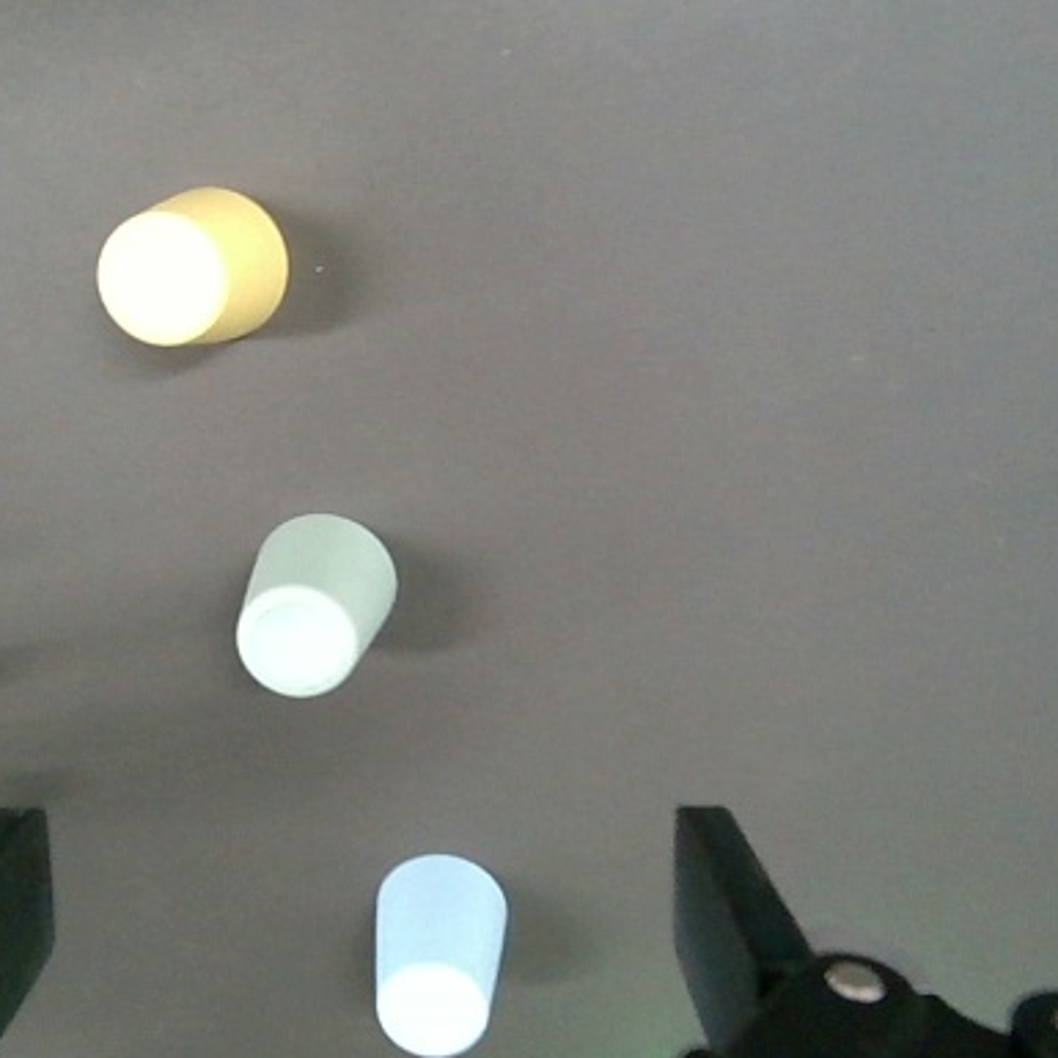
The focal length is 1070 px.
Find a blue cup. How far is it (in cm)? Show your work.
Pixel: (438, 957)
Endpoints: (375, 957), (501, 957)
Span in the image = 501 − 375 = 126 px
Physical span ≈ 6.8 cm
Depth = focal length × physical span / span in the image = 1070 × 6.8 / 126 = 57.7 cm
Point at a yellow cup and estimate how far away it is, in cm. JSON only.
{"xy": [185, 267], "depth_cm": 45.2}
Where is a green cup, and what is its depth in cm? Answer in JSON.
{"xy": [314, 605], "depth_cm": 48.5}
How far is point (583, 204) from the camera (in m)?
0.515
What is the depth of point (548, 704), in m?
0.586
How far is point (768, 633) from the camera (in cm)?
56.6
